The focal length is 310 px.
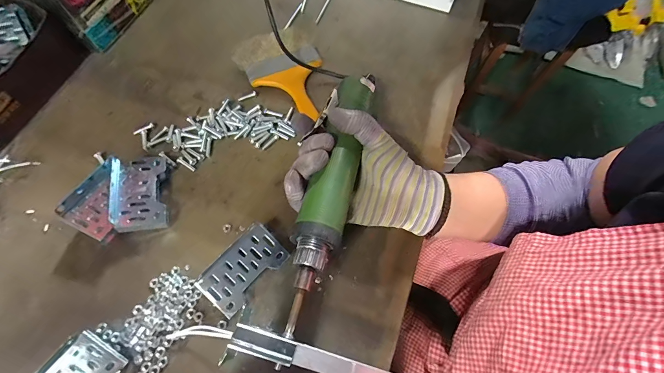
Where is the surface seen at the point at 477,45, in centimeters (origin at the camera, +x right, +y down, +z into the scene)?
(51.5, -50.0, 110.8)

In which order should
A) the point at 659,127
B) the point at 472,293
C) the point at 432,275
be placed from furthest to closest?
the point at 432,275 > the point at 472,293 > the point at 659,127

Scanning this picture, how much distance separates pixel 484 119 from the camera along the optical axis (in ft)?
4.814

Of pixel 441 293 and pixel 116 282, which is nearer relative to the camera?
pixel 116 282

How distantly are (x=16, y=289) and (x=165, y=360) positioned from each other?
0.526 ft

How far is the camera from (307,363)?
211 millimetres

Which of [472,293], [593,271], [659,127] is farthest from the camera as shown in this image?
[472,293]

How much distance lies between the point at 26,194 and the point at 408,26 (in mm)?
501

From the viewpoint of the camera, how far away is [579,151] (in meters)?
1.665

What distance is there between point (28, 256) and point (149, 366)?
0.166 metres

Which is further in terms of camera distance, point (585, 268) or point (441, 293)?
point (441, 293)

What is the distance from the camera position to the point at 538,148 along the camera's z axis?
1611 mm

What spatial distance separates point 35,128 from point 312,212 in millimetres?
345

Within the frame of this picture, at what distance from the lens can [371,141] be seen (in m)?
0.282

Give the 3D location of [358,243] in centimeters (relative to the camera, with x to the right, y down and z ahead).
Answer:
(2.7, 5.8, 31.6)

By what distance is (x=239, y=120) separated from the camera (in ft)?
1.184

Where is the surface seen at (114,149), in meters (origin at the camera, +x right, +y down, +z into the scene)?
(-0.247, -0.043, 0.355)

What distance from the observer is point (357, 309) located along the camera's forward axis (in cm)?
29.2

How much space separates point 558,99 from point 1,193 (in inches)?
68.89

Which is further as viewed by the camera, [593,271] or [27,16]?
[27,16]

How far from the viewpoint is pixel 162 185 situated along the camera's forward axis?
33.4 centimetres

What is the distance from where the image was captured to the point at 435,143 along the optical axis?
37.4 centimetres

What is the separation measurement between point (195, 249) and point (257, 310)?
0.089 meters
